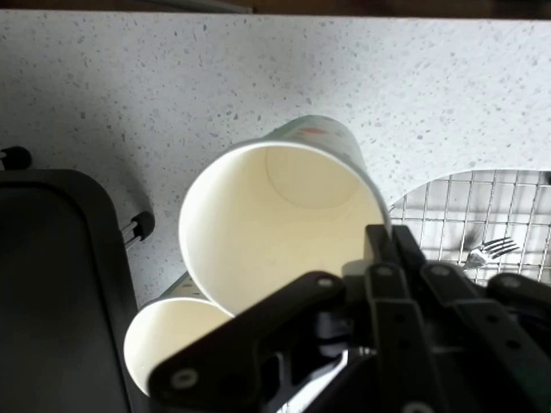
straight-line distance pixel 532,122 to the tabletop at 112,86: 29.9 cm
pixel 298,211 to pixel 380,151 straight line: 8.3 cm
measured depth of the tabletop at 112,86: 31.9 cm
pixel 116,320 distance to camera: 28.8 cm
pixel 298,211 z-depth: 26.7 cm
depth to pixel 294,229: 25.0 cm
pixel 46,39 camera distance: 31.5 cm
